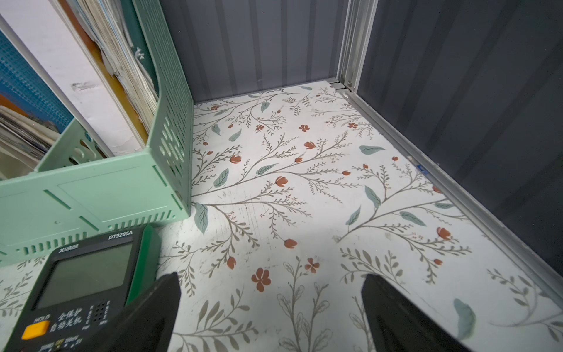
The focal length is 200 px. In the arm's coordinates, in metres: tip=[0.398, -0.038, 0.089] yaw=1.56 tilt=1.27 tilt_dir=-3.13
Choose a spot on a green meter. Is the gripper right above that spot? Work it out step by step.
Green meter: pixel (82, 289)
Going straight down, the gripper lands at: (280, 328)
Gap right in the picture ≈ -0.159 m
Gap up in the picture ≈ 0.019 m
Picture right, in the arm's axes = (cos(yaw), sin(yaw)) = (cos(1.56), sin(1.56)) = (0.011, 1.000)
Picture up, in the arm's axes = (-sin(yaw), cos(yaw)) = (-1.000, 0.011)
Move = gap right × picture right + gap up × picture up = -0.159 × (0.011, 1.000) + 0.019 × (-1.000, 0.011) = (-0.021, -0.159) m
Goal = tip + move = (0.398, -0.038) + (-0.021, -0.159) = (0.377, -0.197) m
Distance to move = √((-0.021)² + (-0.159)²) = 0.160 m
Lined up (within 0.02 m)? 0.160 ≥ 0.02, so no
